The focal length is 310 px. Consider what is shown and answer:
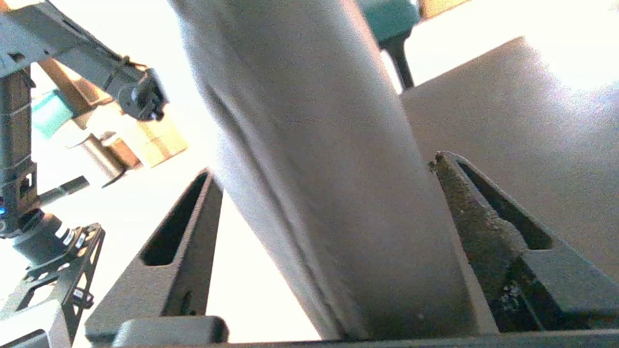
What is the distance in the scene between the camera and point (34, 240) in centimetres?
58.1

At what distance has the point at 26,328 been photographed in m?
0.50

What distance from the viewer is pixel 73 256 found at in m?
0.62

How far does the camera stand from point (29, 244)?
1.898 ft

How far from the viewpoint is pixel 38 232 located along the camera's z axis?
0.59 meters

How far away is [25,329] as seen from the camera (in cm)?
49.7
